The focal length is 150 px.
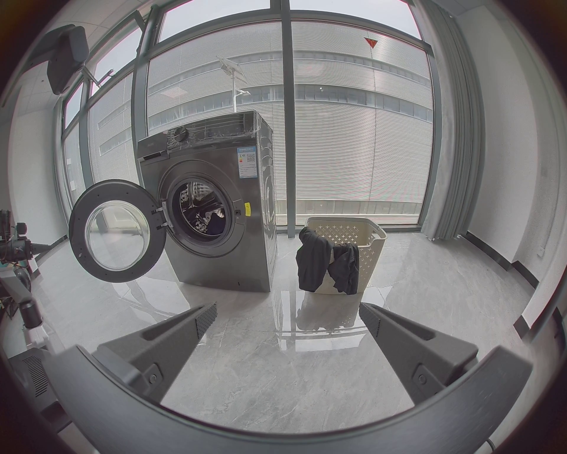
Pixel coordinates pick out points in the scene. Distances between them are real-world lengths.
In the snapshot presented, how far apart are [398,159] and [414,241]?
79.7 cm

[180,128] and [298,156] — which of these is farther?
[298,156]

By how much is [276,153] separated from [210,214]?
29.43 inches

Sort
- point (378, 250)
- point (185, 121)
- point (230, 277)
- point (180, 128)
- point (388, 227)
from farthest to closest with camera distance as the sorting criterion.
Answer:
point (388, 227), point (185, 121), point (230, 277), point (378, 250), point (180, 128)

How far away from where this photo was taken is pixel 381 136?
110.0cm

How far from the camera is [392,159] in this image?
1.176 meters

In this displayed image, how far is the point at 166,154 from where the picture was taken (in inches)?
19.56

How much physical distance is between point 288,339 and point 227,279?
1.400 ft

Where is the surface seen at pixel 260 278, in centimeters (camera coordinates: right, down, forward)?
(-11.5, 25.6, 73.9)

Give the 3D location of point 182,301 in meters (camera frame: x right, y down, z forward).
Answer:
(-0.572, 0.418, 0.715)

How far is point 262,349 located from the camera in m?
0.517

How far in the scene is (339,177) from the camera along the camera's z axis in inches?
50.32

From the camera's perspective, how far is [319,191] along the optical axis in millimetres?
1342

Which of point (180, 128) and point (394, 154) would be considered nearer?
point (180, 128)

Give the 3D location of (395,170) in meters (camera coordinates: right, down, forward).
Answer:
(1.064, -0.536, 1.217)

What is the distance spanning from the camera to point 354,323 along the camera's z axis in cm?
59.7

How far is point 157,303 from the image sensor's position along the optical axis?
66.7 centimetres

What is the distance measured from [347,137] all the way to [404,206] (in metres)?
0.936

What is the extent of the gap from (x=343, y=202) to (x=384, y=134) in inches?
28.82

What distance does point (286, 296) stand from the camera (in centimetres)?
77.3

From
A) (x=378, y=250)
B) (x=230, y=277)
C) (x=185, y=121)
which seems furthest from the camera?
(x=185, y=121)

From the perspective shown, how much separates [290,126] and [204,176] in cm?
77.3

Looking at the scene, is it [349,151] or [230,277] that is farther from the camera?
[349,151]
